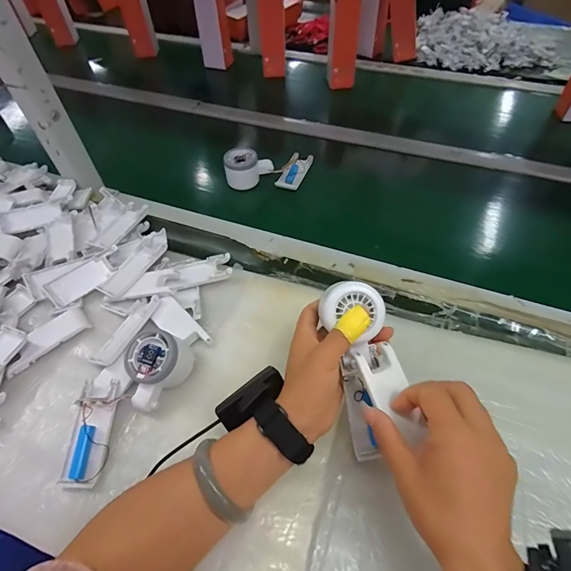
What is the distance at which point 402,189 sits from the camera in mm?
1380

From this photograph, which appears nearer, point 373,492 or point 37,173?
point 373,492

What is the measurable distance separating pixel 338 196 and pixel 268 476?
128.7 cm

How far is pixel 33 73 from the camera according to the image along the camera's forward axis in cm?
48.0

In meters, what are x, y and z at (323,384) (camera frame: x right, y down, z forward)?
(0.032, 0.084, 0.310)

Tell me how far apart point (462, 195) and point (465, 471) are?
3.782 feet

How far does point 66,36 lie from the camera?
1.089 m

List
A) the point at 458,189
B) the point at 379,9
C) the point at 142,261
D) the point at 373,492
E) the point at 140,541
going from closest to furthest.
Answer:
the point at 140,541, the point at 373,492, the point at 142,261, the point at 379,9, the point at 458,189

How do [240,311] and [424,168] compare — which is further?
[424,168]

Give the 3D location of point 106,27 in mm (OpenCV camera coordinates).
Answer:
(-612, -882, 1239)

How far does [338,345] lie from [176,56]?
3.540ft

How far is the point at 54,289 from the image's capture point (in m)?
0.481

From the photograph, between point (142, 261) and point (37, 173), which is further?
point (37, 173)

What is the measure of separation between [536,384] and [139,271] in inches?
19.85

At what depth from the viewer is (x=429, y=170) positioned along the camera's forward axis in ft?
4.302

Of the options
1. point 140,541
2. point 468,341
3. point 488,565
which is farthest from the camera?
point 468,341

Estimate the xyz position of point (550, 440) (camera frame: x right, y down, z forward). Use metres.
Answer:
(0.275, 0.160, 0.376)

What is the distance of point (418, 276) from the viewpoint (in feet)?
1.684

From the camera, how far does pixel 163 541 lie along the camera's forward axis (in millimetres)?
279

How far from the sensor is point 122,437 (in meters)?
0.385

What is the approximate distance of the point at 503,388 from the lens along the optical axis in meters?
0.405

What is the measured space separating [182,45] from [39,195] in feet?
2.249

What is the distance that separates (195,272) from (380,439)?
1.071ft
